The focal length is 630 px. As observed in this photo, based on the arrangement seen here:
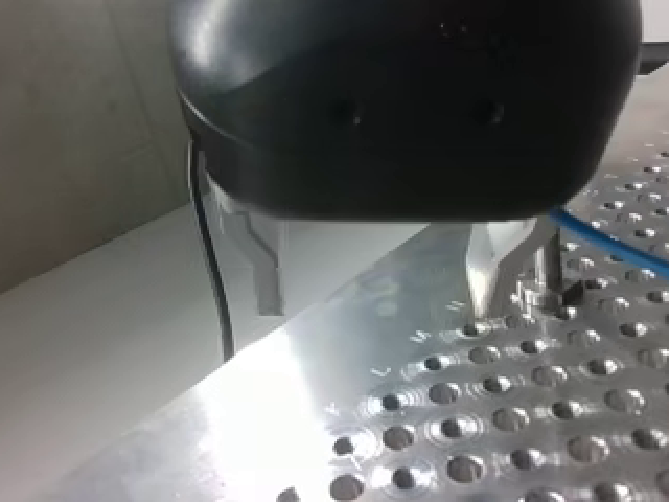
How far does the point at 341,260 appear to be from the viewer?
1870 mm

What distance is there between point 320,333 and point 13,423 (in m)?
1.501

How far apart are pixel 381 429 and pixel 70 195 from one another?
7.670 feet

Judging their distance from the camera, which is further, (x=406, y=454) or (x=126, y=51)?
(x=126, y=51)

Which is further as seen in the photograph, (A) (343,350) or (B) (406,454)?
(A) (343,350)

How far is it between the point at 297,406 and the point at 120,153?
7.811 ft

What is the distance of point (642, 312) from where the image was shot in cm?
18.9

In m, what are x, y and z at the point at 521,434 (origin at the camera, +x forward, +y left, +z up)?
(0.156, -0.046, -0.045)

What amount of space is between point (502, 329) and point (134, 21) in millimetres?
2427

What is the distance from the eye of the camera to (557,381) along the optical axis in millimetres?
172

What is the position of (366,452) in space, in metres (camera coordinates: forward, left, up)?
(0.161, -0.008, -0.052)

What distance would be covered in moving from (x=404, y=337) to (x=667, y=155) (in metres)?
0.175

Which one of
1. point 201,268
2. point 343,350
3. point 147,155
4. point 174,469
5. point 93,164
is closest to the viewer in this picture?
point 174,469

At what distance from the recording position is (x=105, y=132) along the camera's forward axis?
2.334m

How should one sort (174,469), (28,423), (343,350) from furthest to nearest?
(28,423), (343,350), (174,469)

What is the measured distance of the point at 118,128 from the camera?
2.362 meters

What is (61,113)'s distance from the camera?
86.69 inches

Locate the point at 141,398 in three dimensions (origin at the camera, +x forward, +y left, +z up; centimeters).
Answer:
(144.5, 44.2, -33.7)

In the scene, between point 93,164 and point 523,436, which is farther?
point 93,164

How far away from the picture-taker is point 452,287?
8.87 inches

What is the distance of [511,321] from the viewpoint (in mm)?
200

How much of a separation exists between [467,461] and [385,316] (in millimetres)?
72

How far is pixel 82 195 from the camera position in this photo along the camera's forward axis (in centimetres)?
231.6
